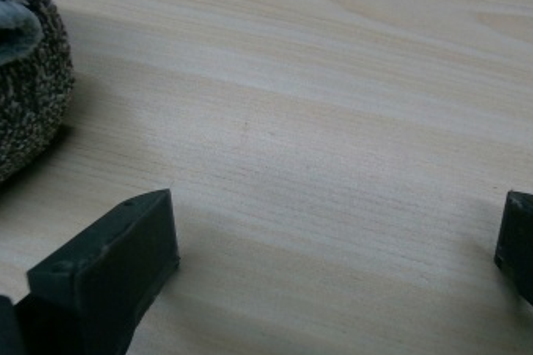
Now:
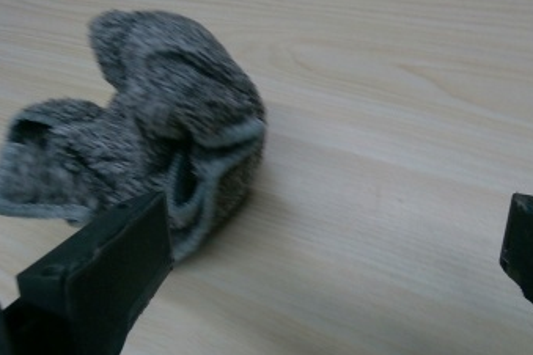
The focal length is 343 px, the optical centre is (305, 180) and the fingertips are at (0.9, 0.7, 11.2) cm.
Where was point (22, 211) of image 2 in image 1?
out of view
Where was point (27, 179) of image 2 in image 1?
out of view
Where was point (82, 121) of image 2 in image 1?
out of view
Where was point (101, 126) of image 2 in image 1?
out of view
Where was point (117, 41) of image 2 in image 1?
out of view
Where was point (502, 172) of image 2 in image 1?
[400, 95]
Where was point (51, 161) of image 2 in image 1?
out of view
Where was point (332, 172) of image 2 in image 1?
[188, 102]
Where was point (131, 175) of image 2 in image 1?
out of view
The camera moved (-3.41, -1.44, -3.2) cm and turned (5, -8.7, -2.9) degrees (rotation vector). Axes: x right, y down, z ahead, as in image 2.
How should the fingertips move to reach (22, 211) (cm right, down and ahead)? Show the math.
In image 1: out of view, so can't triangulate
Depth ≈ 12.0 cm
Right of the camera = (x − centre x) × depth / focal length = (22 − 305) × 12.0 / 343 = -9.9 cm
Down from the camera = (y − centre y) × depth / focal length = (211 − 180) × 12.0 / 343 = 1.1 cm
From the fingertips = (right, down, depth) − fingertips = (-9.9, 1.1, 12.0) − (0.9, 0.7, 11.2) = (-10.8, 0.4, 0.8) cm
Between the fingers? no
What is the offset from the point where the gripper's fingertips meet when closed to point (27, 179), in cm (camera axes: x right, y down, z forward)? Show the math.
In image 1: out of view, so can't triangulate
Depth ≈ 12.1 cm
Right of the camera = (x − centre x) × depth / focal length = (27 − 305) × 12.1 / 343 = -9.8 cm
Down from the camera = (y − centre y) × depth / focal length = (179 − 180) × 12.1 / 343 = 0.0 cm
From the fingertips = (right, down, depth) − fingertips = (-9.8, 0.0, 12.1) − (0.9, 0.7, 11.2) = (-10.7, -0.7, 0.9) cm
Between the fingers? no
